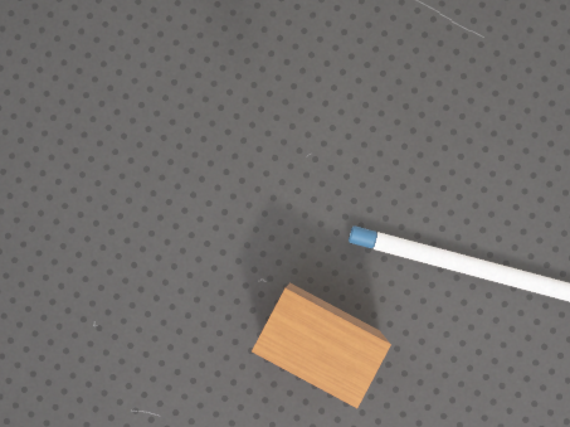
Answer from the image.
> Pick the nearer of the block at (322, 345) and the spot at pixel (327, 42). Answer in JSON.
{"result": "block at (322, 345)"}
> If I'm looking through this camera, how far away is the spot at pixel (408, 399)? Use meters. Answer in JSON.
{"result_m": 0.290}
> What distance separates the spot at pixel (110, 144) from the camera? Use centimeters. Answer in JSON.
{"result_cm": 30.9}
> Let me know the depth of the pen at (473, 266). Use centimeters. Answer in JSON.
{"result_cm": 28.4}
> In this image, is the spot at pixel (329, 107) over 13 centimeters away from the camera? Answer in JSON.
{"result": true}
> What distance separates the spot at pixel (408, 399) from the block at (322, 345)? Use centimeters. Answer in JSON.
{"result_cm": 7.5}
